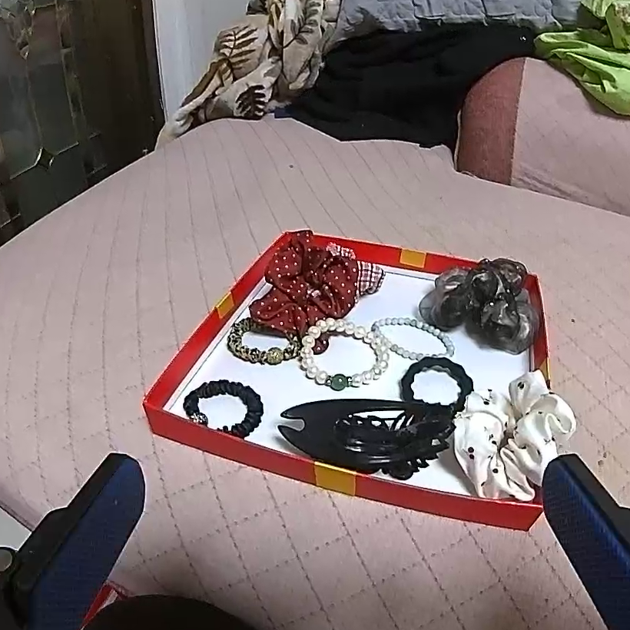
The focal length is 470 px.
Prompt: Looking at this image, is the black hair clip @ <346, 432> too wide for a gripper whose fingers open to 2.3cm? Yes or no?
Response: yes

Prompt: What horizontal direction, left or right, takes the red-rimmed white tray @ <200, 359> to the black hair clip in this picture?
Response: right

